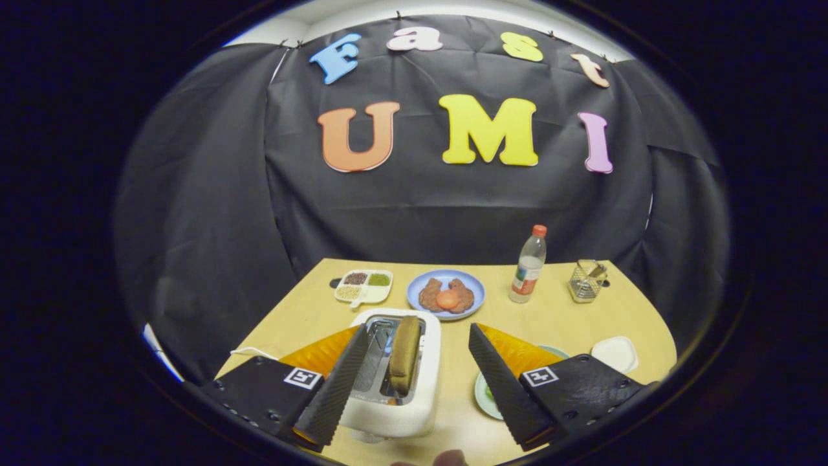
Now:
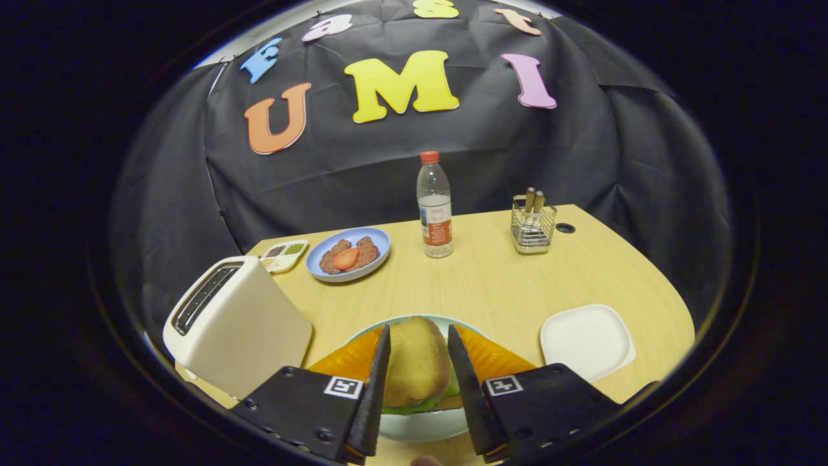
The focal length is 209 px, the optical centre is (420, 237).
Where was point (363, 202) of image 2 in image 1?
[439, 240]
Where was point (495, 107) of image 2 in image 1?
[566, 169]
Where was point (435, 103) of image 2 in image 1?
[519, 158]
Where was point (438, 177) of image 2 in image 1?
[541, 244]
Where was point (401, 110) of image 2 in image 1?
[488, 158]
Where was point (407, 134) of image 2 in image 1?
[489, 183]
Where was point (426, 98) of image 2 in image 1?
[512, 150]
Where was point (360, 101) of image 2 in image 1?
[452, 141]
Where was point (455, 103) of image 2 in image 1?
[535, 161]
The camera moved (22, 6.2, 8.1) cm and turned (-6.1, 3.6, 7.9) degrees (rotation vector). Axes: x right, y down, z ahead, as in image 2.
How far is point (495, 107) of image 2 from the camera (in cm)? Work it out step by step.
In image 1: (566, 169)
Lens distortion: too large to triangulate
Estimated depth ≈ 54.0 cm
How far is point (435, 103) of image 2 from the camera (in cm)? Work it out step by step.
In image 1: (519, 158)
Lens distortion: too large to triangulate
Estimated depth ≈ 55.4 cm
